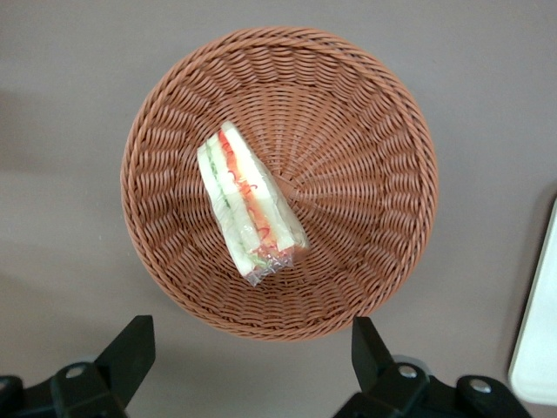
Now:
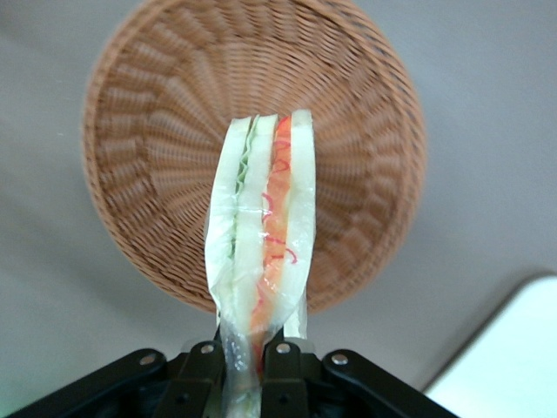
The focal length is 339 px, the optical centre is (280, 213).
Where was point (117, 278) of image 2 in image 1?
[192, 350]
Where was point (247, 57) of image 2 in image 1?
[242, 106]
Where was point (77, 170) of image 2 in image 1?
[125, 263]
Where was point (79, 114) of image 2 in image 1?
[112, 213]
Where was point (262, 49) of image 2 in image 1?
[252, 95]
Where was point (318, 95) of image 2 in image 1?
[313, 112]
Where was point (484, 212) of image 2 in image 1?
[490, 151]
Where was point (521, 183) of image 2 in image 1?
[509, 115]
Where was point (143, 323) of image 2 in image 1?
[230, 386]
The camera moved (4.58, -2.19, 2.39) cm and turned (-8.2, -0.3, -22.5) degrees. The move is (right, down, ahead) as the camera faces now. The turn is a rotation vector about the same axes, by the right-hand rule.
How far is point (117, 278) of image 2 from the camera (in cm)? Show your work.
Same point in image 1: (192, 350)
Lens distortion: small
Corrected for the turn = (192, 350) rotated by (8.2, 0.3, 22.5) degrees = (162, 256)
Parallax in x = 162 - 117 = 45 px
Pixels from centre = 162 - 280 = -118 px
Depth = (focal length * move right - pixels from centre * move ahead) / parallax = (339 * 4.58 - (-118) * 2.39) / 45 = (1552.62 - (-282.02)) / 45 = 1834.64 / 45 = 40.8 cm
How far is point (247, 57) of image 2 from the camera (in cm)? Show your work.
Same point in image 1: (242, 106)
Lens distortion: small
Corrected for the turn = (242, 106) rotated by (8.2, 0.3, 22.5) degrees = (298, 44)
Parallax in x = 298 - 247 = 51 px
Pixels from centre = 298 - 280 = 18 px
Depth = (focal length * move right - pixels from centre * move ahead) / parallax = (339 * 4.58 - 18 * 2.39) / 51 = (1552.62 - 43.02) / 51 = 1509.6 / 51 = 29.6 cm
